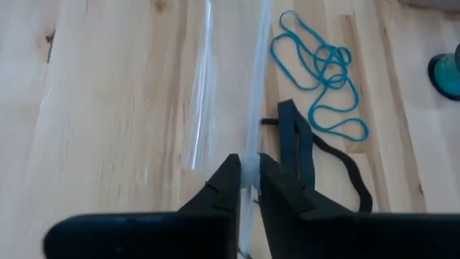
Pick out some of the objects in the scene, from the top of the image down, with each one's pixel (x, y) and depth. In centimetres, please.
- teal string: [316, 63], 27.7 cm
- teal and black object: [443, 69], 29.0 cm
- clear plastic tube: [204, 83], 24.8 cm
- black elastic strap: [296, 137], 23.7 cm
- black cord: [353, 170], 24.6 cm

